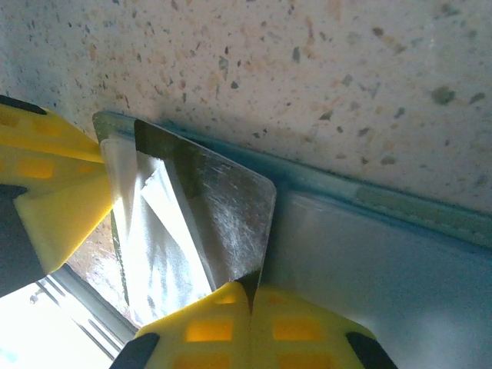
Camera frame vertical offset sign from the gripper axis for the black card at (223, 192) = up
depth to the black card at (223, 192) = 3 in
